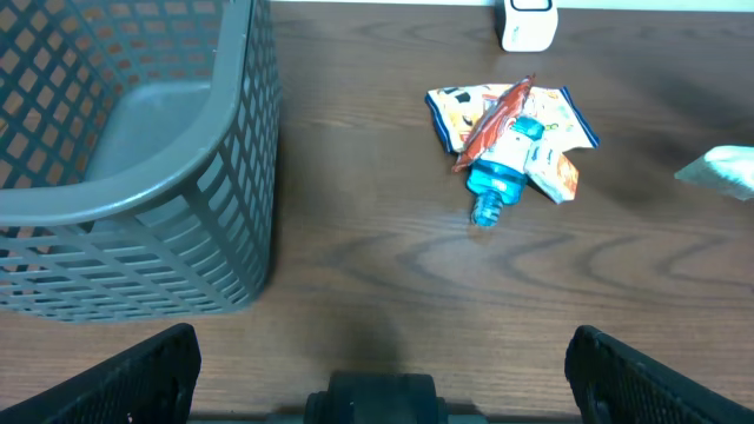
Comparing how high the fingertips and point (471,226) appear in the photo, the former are lower.
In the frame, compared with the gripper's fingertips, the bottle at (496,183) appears higher.
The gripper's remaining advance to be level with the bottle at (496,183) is 37.0 centimeters.
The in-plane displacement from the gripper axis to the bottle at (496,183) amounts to 14.4 centimeters to the right and 10.3 centimeters down.
